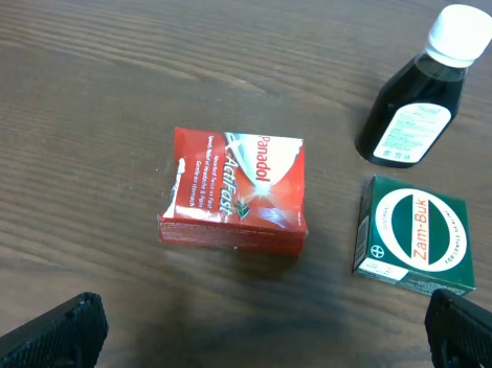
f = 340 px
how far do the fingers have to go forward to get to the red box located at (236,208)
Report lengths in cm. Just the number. 9.7
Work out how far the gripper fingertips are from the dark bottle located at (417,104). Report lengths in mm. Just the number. 175
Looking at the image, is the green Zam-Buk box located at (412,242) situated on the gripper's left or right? right
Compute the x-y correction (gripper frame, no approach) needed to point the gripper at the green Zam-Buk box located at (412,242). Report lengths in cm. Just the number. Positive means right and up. 9.1, -4.3
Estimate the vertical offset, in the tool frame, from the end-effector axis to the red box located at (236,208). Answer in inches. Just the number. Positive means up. -0.9
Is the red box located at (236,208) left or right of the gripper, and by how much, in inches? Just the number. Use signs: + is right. -0.5
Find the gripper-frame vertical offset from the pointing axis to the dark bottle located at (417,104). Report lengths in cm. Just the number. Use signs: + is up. 2.7
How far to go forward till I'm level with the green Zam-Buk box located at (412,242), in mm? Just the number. 94
